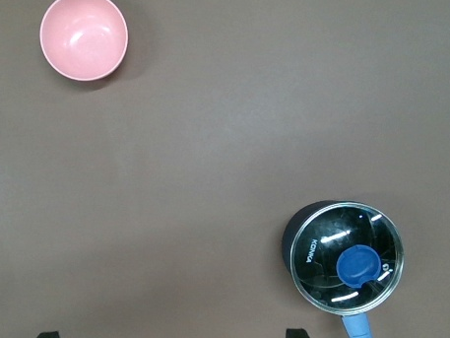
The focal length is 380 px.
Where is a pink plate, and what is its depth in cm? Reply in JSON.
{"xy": [84, 34], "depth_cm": 62.1}
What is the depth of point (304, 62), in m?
0.626
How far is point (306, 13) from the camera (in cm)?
62.0
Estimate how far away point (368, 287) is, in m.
0.546
